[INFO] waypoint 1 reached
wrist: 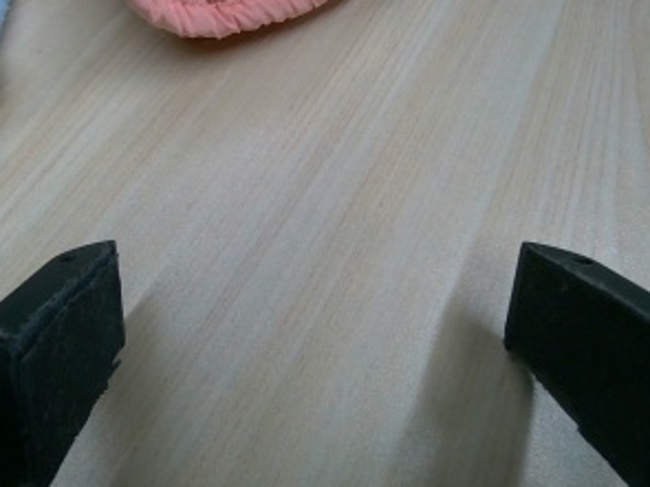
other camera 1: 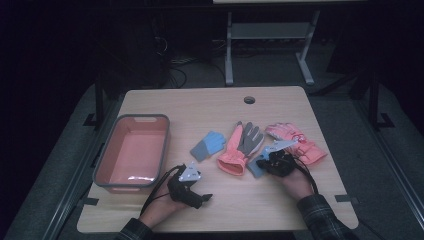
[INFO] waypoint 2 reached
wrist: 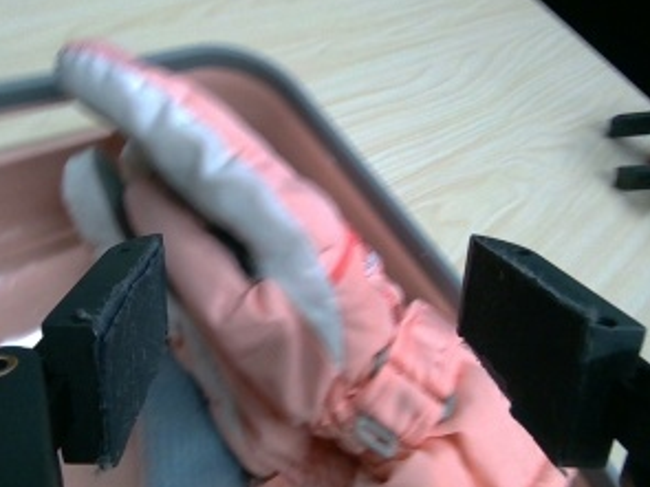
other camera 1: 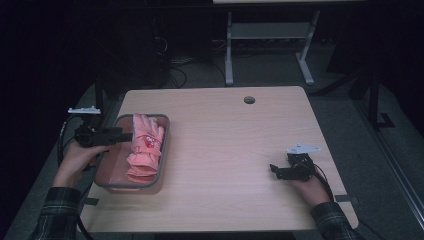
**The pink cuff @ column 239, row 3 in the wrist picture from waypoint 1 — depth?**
12.7 centimeters.

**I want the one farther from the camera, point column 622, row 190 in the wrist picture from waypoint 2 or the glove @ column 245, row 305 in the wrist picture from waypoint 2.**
Point column 622, row 190 in the wrist picture from waypoint 2.

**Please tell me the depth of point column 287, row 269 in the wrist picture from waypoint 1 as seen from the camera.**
11.1 centimeters.

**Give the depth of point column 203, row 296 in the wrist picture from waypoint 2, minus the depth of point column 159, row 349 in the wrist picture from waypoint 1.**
4.3 centimeters.

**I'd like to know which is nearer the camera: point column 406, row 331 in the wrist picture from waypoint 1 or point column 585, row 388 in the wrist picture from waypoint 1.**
Point column 585, row 388 in the wrist picture from waypoint 1.

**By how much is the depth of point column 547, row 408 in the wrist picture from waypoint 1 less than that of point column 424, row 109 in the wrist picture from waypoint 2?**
31.9 centimeters.

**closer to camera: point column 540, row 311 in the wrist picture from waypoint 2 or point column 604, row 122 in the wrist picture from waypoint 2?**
Point column 540, row 311 in the wrist picture from waypoint 2.

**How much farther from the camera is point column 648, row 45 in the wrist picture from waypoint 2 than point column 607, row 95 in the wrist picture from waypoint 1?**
56.6 centimeters.

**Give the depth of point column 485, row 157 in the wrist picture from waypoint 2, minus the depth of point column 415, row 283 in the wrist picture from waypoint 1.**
31.0 centimeters.

